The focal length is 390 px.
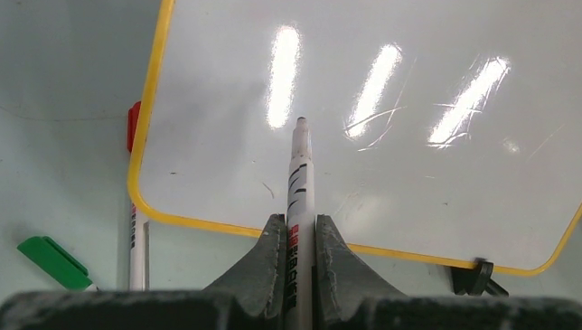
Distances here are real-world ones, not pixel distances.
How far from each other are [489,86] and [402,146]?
0.07 metres

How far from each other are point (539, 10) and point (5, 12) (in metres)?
0.35

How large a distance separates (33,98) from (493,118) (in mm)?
301

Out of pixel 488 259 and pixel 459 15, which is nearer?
pixel 459 15

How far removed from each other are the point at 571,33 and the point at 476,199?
12.6 centimetres

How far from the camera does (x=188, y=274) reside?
24.6 cm

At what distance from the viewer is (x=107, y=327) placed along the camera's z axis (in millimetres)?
33

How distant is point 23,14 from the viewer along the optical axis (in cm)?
27.7

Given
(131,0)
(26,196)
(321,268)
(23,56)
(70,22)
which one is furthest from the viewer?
(131,0)

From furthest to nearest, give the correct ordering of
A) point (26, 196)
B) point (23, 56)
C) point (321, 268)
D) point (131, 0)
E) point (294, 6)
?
point (131, 0)
point (23, 56)
point (26, 196)
point (294, 6)
point (321, 268)

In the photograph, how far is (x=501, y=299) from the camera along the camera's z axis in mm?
33

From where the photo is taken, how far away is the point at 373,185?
253 millimetres

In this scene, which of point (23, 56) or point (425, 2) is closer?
point (425, 2)

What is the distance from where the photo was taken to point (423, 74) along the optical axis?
0.766ft

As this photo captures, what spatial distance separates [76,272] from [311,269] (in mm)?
175

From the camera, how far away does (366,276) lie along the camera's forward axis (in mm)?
84

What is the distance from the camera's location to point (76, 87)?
269 mm

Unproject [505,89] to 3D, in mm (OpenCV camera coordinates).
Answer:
(141, -50, 249)

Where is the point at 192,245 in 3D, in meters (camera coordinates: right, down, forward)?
(-0.063, 0.052, 0.254)

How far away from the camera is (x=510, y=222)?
0.29 m

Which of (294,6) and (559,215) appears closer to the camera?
(294,6)

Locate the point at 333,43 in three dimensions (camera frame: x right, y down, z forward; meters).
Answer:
(0.024, -0.068, 0.219)

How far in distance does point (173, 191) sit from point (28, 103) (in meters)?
0.11
